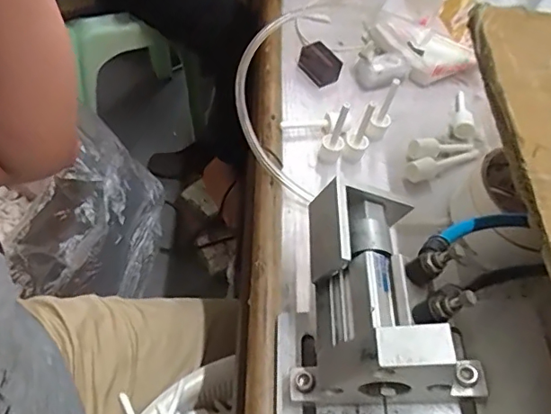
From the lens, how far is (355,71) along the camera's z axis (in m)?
0.530

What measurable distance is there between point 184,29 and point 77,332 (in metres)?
0.778

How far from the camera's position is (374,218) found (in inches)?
13.21

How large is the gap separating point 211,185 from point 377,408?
2.909 feet

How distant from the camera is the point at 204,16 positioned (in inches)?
40.43

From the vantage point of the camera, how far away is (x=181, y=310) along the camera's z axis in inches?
22.55

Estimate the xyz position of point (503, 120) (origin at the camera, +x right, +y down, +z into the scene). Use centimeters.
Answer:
(13.4, -5.1, 31.2)

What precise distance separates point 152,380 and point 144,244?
1.089 feet

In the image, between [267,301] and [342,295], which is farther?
[267,301]

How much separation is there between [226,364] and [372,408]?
22.8cm

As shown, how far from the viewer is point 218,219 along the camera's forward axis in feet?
3.767

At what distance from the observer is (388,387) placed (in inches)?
10.95

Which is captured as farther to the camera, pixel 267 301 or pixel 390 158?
pixel 390 158

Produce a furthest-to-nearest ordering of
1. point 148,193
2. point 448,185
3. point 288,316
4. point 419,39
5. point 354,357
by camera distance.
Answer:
point 148,193 > point 419,39 > point 448,185 > point 288,316 > point 354,357

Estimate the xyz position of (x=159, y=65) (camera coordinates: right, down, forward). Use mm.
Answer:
(-328, -401, 1452)

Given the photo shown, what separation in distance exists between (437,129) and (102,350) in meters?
0.379

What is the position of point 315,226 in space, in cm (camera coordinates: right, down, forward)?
(2.6, 1.3, 33.8)

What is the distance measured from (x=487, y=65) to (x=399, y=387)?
202mm

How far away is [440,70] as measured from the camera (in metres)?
0.515

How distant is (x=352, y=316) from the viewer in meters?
0.290

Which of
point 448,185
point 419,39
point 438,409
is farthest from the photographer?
point 419,39

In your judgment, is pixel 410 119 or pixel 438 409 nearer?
pixel 438 409

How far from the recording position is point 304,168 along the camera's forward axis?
1.524ft
